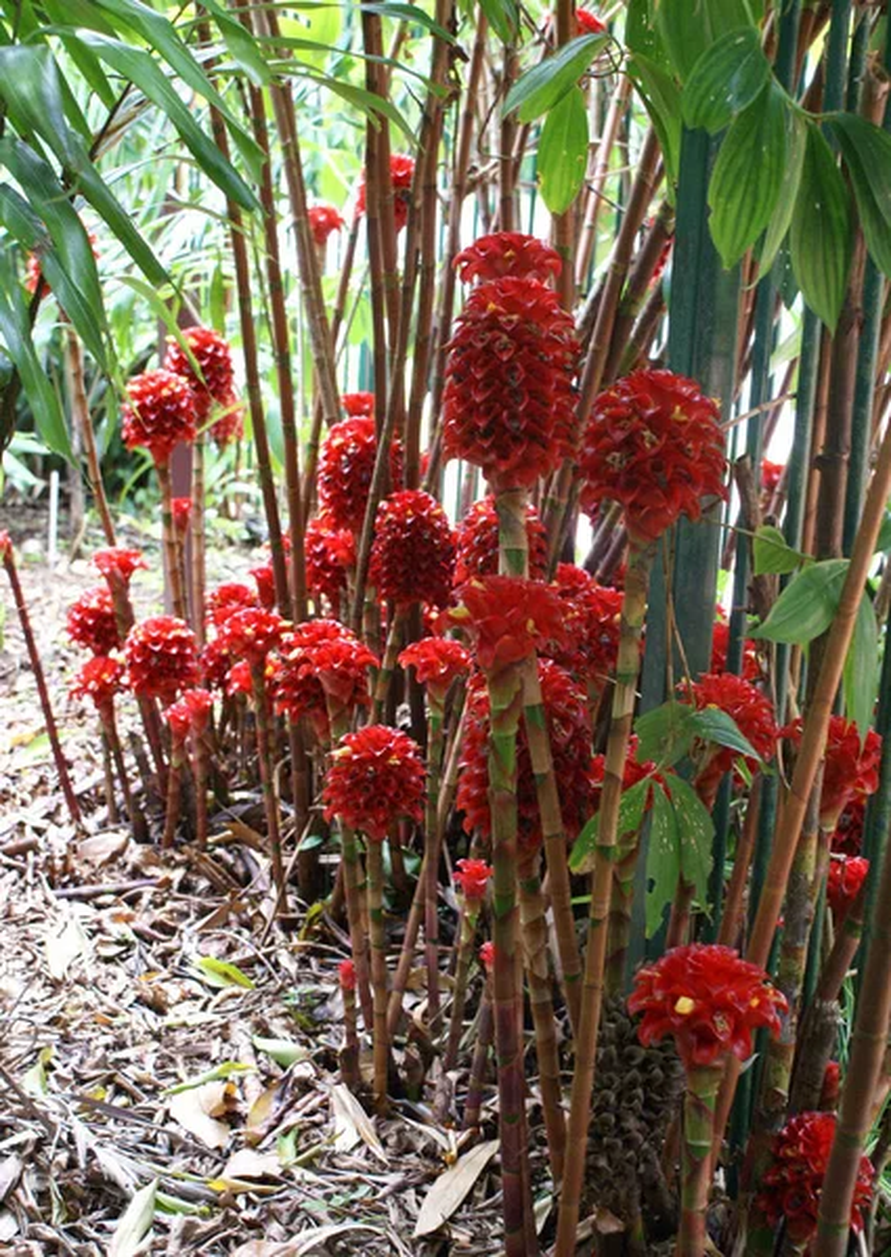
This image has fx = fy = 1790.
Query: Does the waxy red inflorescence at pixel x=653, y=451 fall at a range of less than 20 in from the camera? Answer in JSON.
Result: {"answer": false}
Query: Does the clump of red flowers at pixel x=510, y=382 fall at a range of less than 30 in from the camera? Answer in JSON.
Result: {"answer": false}
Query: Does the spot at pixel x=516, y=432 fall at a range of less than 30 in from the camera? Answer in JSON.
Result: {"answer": false}
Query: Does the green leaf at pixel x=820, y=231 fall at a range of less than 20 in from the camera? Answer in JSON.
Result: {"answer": false}
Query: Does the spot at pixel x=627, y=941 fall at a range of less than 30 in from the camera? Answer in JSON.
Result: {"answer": false}
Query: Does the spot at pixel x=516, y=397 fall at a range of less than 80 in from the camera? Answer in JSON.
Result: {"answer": true}
